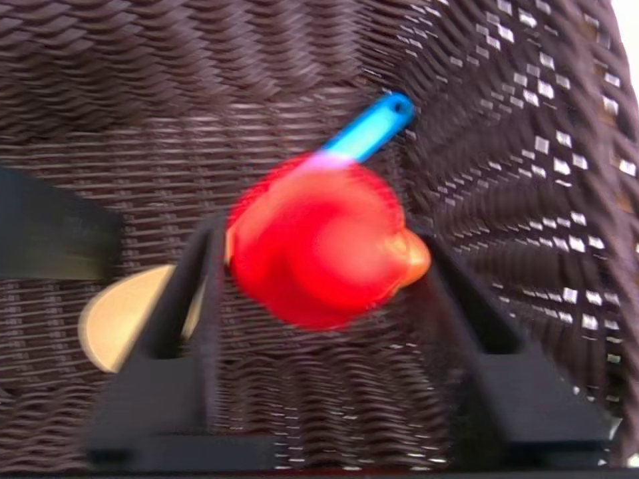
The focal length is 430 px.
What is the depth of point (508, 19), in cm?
13.4
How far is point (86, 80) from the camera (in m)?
0.183
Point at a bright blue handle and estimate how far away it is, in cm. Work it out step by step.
Pixel: (368, 130)
Edge pixels: (356, 117), (381, 146)
Size in pixels = √((381 − 356)² + (146 − 117)²) = 38 px
True size ≈ 1.7 cm
Depth = focal length × true size ÷ size in pixels = 430 × 1.7 ÷ 38 = 19.2 cm
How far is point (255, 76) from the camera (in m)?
0.197
